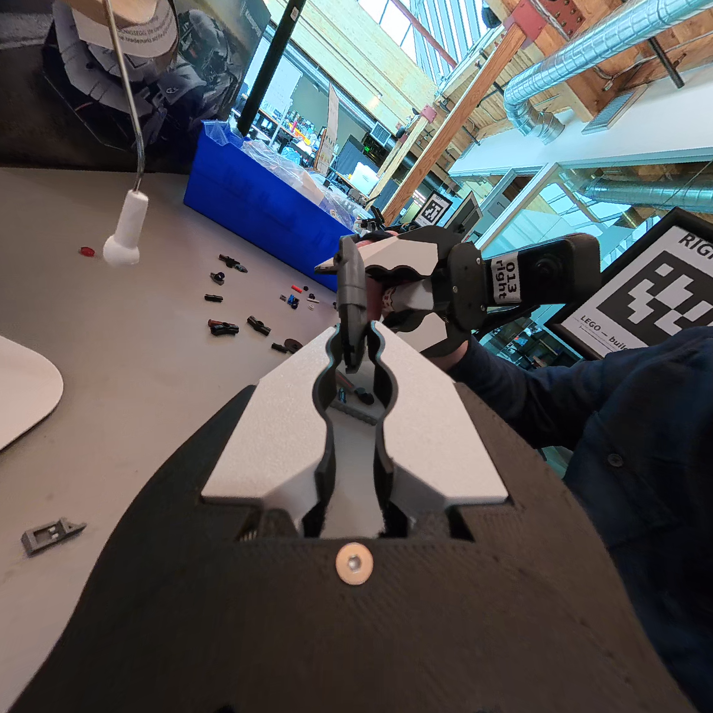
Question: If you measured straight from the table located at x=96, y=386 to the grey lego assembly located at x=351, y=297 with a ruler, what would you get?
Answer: 0.148 meters.

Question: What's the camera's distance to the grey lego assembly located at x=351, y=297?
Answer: 0.131 meters.

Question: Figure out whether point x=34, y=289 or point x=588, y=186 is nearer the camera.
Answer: Point x=34, y=289.

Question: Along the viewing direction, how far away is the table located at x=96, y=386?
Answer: 0.162 meters.

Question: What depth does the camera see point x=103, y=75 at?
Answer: 0.282 meters.

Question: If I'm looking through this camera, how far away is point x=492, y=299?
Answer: 0.263 meters.

